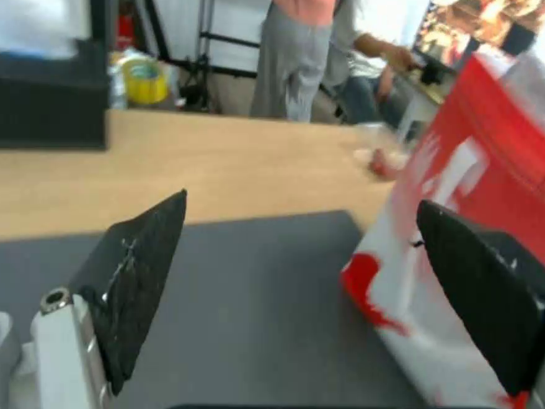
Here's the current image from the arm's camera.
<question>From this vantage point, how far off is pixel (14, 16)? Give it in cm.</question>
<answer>40 cm</answer>
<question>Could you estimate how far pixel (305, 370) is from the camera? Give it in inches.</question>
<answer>15 in</answer>
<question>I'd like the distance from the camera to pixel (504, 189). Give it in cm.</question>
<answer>24 cm</answer>
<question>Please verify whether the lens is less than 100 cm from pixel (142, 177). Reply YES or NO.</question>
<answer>YES</answer>
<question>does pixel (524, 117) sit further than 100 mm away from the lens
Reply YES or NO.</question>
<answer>YES</answer>
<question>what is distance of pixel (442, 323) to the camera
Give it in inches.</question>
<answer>12 in</answer>
